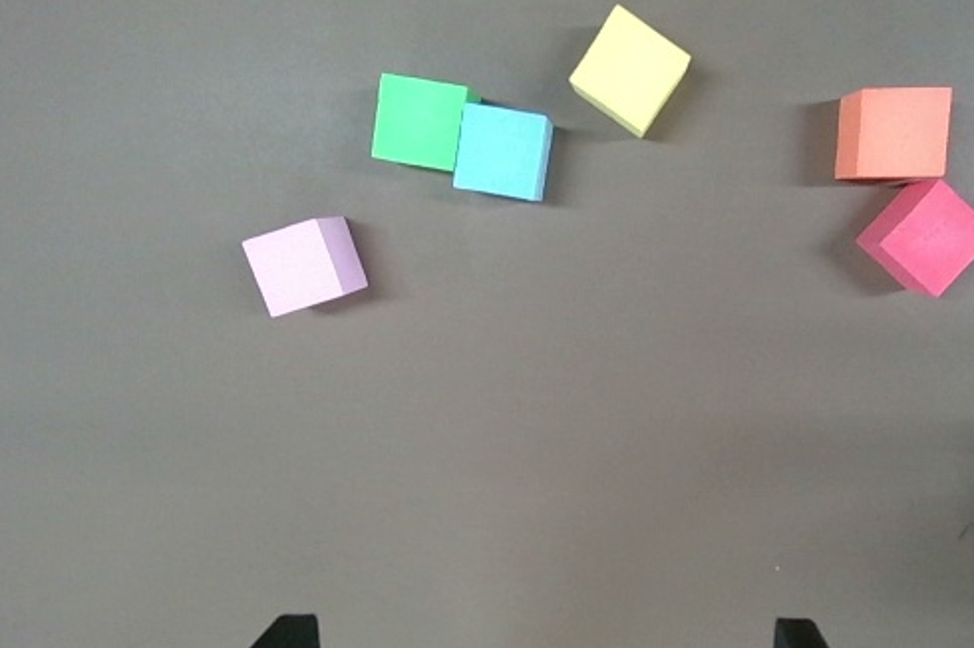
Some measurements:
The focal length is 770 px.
Prompt: Were the photo reflected across its vertical midline, where would the orange block near (895, 130) end up, left or right?
Response: Left.

Prompt: Which appears later when sweeping across the photo from left to right, the orange block near (895, 130) or the pale pink foam cube near (303, 263)?
Response: The orange block.

Prompt: With columns numbered from the right edge, is the column shift that would bring the pale pink foam cube near (303, 263) to the centre negative or positive?
Response: Negative.

